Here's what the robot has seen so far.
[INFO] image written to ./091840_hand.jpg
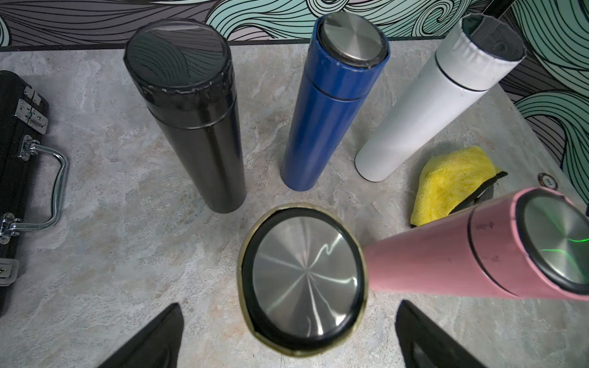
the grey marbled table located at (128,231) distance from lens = 29 cm.
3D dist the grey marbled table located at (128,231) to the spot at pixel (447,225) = 38 cm.
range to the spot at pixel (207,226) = 31 cm.
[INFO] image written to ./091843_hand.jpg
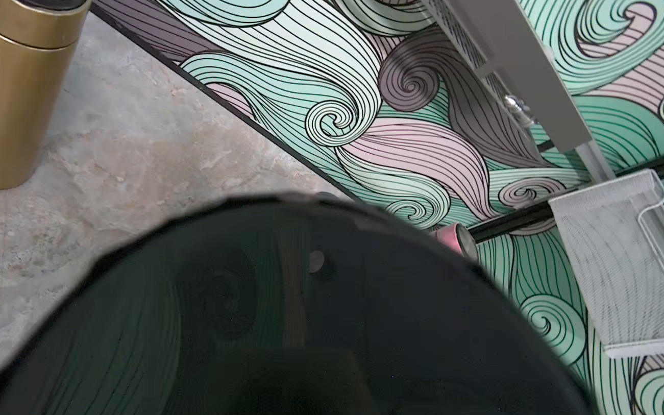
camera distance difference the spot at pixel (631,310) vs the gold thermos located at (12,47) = 45 cm.
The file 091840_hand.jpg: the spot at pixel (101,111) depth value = 35 cm.
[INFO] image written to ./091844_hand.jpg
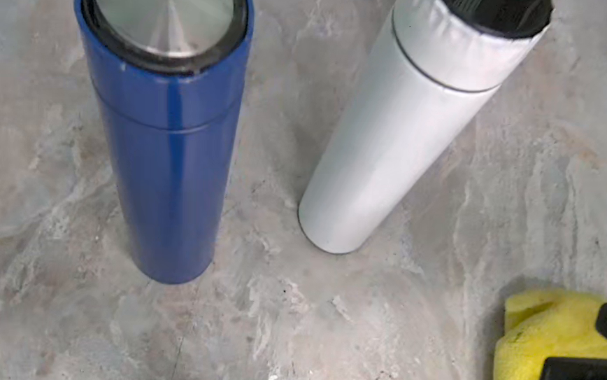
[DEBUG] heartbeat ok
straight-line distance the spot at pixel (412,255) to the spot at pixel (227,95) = 27 cm.
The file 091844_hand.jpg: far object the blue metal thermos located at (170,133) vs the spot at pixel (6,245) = The spot at pixel (6,245).
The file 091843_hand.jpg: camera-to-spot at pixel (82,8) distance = 19 cm.
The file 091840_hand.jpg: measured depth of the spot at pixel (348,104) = 19 cm.
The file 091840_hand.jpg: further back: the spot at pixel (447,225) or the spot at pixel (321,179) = The spot at pixel (321,179).
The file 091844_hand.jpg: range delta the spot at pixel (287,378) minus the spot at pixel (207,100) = 16 cm.
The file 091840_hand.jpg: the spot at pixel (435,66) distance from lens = 22 cm.
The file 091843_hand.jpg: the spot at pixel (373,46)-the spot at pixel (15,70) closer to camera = The spot at pixel (15,70).
